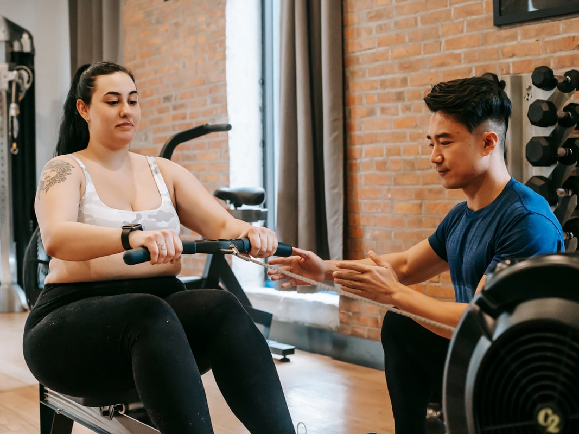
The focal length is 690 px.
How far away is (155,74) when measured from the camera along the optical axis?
436 cm

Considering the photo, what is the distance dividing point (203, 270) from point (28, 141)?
6.82 ft

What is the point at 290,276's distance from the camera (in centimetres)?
159

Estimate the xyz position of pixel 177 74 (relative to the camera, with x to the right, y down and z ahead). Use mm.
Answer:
(-684, -870, 4194)

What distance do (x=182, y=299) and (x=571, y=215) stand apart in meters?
1.40

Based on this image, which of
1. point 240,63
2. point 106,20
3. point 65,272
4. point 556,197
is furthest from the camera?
point 106,20

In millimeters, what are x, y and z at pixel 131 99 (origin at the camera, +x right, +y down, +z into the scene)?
(-412, -305, 1788)

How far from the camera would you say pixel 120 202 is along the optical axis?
1729 millimetres

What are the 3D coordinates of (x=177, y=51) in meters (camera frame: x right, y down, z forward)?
(-0.68, -1.01, 4.19)

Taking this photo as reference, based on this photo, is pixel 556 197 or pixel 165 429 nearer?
pixel 165 429

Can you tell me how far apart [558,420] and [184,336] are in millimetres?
808

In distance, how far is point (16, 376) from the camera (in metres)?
2.97

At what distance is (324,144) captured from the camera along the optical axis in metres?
3.23

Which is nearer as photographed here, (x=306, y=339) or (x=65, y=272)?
(x=65, y=272)

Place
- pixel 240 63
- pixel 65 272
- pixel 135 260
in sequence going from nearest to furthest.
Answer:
1. pixel 135 260
2. pixel 65 272
3. pixel 240 63

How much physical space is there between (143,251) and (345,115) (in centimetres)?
206

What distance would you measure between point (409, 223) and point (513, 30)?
0.88 metres

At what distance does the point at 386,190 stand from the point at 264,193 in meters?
0.57

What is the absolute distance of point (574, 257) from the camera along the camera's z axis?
0.83m

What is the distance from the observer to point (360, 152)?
10.4 ft

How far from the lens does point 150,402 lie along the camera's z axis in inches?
54.3

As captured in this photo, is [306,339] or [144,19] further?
[144,19]

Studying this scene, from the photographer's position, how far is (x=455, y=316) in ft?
4.44
